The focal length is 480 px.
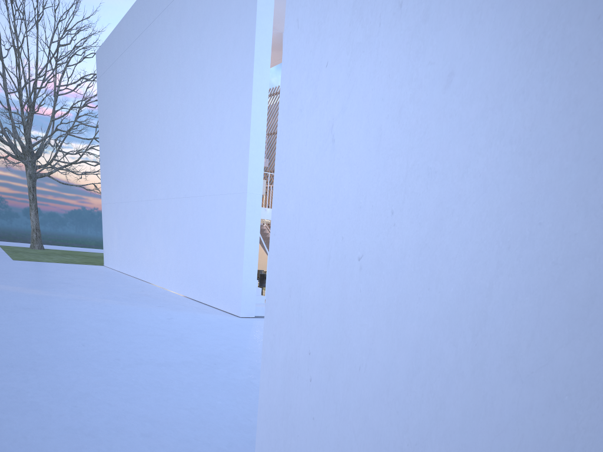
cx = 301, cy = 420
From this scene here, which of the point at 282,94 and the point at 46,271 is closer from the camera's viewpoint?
the point at 282,94

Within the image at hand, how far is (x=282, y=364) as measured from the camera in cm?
126

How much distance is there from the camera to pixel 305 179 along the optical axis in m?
1.09

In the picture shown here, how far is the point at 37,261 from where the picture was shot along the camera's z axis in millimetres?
11097

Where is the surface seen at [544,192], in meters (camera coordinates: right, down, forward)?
(0.32, -0.30, 0.65)

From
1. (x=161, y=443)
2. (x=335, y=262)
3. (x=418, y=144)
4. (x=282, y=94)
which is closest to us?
(x=418, y=144)

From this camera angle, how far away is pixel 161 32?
706 centimetres

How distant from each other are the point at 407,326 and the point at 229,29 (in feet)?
20.3

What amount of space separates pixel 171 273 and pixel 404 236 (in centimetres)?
758

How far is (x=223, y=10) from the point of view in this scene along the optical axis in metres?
5.43

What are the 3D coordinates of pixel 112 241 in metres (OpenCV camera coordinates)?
(-4.24, -4.02, 10.85)

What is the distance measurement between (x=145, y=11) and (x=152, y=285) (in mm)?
4111

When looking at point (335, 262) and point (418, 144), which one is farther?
point (335, 262)

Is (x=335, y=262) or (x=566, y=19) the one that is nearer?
(x=566, y=19)

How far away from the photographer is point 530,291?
0.68 meters

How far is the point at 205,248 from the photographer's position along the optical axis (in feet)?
21.4

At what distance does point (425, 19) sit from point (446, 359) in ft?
1.78

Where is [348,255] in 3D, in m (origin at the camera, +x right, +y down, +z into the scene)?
(0.10, -0.34, 1.00)

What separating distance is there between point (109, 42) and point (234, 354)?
922 cm

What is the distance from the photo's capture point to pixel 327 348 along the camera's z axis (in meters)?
1.09

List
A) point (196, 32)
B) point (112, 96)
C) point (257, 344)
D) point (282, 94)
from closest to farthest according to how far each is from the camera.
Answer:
point (282, 94), point (257, 344), point (196, 32), point (112, 96)

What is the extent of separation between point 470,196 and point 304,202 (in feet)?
1.54

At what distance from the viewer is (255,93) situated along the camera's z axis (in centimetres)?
511
